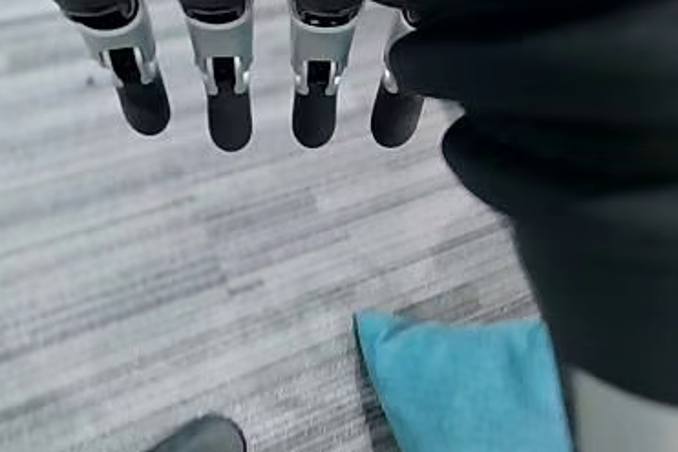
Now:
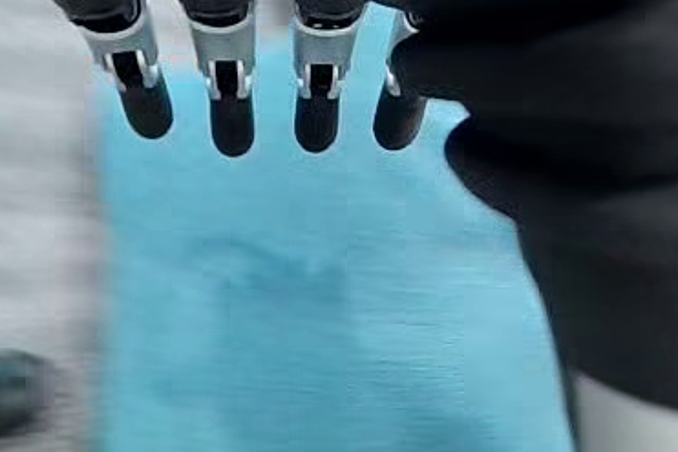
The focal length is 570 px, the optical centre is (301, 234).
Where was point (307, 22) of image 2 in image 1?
on the gripper
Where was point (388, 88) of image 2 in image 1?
on the gripper
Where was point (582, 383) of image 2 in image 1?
on the gripper
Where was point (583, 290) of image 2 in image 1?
on the gripper
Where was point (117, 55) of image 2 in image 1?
on the gripper
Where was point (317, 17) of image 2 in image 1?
on the gripper
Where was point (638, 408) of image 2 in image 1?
on the gripper
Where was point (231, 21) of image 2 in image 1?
on the gripper
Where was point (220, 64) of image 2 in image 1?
on the gripper
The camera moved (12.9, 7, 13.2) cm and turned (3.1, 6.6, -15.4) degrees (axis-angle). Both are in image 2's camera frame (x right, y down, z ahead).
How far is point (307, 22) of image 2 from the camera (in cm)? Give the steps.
Match in image 1: it moves with the camera, so can't triangulate
Depth ≈ 15.3 cm
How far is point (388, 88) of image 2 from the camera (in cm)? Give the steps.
Match in image 1: it moves with the camera, so can't triangulate
Depth ≈ 17.8 cm
